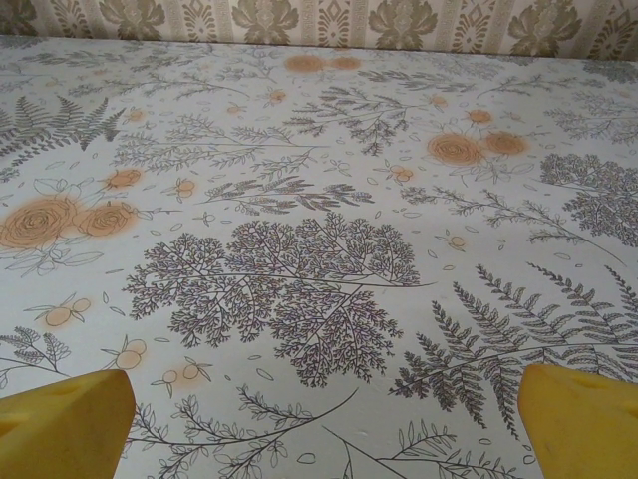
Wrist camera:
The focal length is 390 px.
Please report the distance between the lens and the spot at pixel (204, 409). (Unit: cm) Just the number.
16.3
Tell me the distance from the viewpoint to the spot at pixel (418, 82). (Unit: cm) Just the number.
35.9
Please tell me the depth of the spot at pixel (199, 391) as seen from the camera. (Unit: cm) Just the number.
16.8
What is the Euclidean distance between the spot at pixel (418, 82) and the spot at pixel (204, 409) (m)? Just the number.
0.323
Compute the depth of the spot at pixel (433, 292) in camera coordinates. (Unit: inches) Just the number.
8.0
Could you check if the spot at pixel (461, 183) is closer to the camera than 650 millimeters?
Yep.
